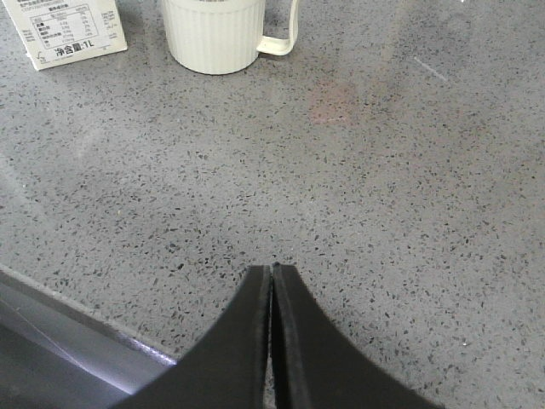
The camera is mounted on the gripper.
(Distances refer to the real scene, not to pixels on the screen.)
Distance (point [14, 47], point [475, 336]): 14.7 inches
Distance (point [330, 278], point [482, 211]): 4.5 inches
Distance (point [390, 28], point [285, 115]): 6.0 inches
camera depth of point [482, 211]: 10.7 inches
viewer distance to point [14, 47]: 12.8 inches
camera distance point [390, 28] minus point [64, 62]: 2.4 inches
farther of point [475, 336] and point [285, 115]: Point [285, 115]
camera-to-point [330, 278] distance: 9.3 inches
